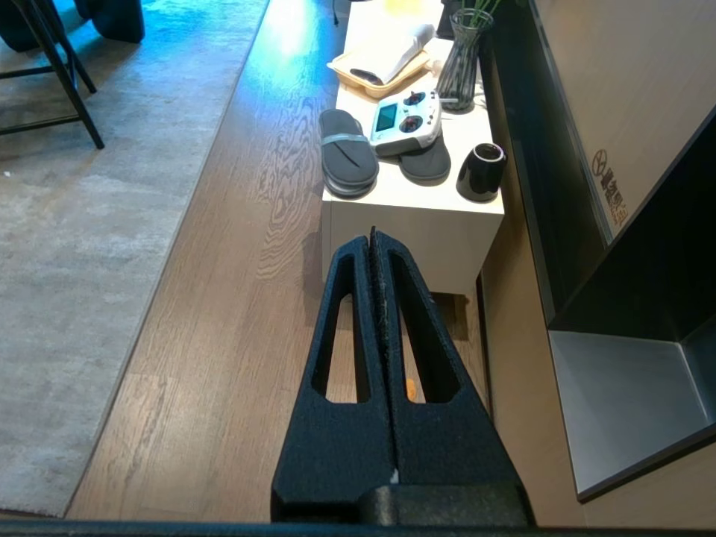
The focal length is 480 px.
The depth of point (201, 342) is 121.6 centimeters.
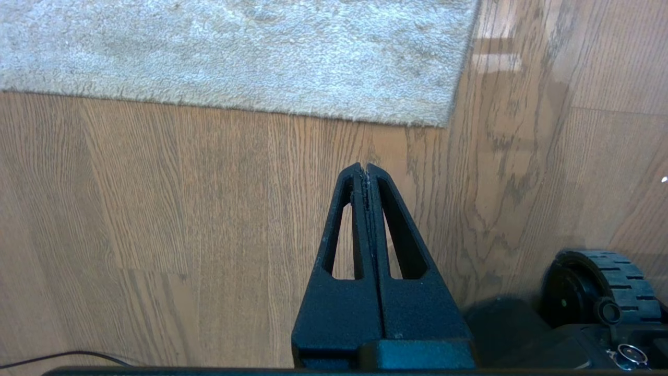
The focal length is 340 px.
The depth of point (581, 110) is 42.6 centimeters.
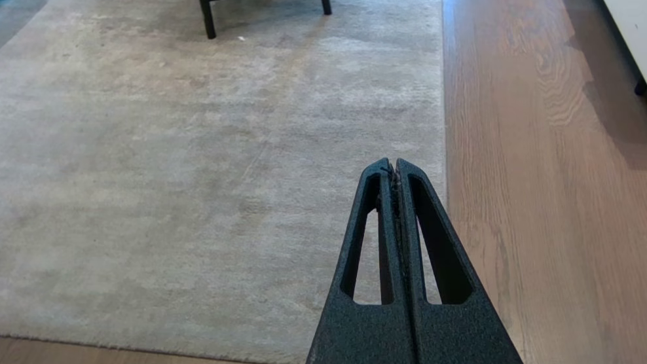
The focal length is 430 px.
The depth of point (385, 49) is 131.8 centimeters.
